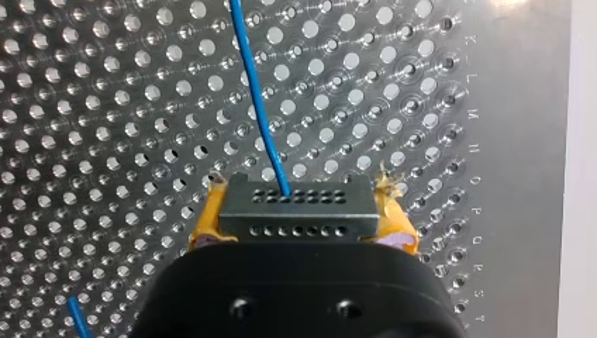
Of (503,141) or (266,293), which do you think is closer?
(266,293)

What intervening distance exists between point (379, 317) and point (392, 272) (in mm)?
11

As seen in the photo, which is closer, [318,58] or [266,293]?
[266,293]

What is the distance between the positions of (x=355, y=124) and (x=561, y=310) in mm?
187

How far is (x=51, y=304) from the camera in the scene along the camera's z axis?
325 mm

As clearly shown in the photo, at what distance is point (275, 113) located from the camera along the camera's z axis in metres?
0.25

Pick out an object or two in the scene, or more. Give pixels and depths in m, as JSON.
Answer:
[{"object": "holed grey rectangular connector", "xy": [296, 200], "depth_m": 0.114}]

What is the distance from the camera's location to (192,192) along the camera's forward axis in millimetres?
276

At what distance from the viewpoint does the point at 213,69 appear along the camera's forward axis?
246 mm

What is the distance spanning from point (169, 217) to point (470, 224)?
0.638 ft

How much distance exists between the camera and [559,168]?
0.24 meters

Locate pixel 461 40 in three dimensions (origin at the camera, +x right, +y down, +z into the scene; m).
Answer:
(0.087, -0.071, 0.224)

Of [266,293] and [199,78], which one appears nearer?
[266,293]

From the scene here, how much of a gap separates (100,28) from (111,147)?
72 millimetres

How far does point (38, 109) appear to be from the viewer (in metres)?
0.27

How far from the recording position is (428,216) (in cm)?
26.2

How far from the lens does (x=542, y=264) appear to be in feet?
0.87

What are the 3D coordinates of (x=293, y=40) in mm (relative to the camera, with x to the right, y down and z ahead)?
(-2, -74, 234)
